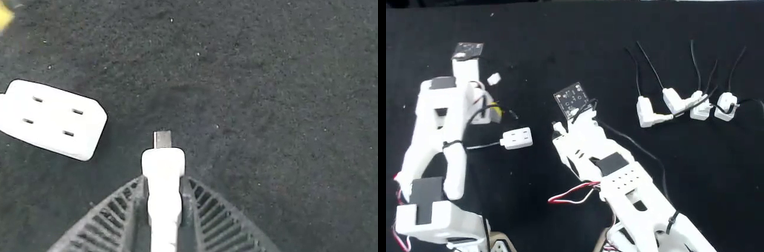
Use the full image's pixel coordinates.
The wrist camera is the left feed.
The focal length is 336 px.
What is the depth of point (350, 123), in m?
0.19
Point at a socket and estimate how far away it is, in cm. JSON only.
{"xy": [48, 119], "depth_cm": 17.0}
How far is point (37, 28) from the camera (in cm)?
20.5
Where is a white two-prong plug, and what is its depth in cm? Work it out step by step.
Pixel: (163, 193)
Opposite edges: (148, 212), (181, 212)
Apparent size = 181 - 148 = 33 px
Actual size ≈ 1.2 cm
Depth = focal length * actual size / apparent size = 336 * 1.2 / 33 = 12.2 cm
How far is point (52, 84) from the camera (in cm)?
19.5
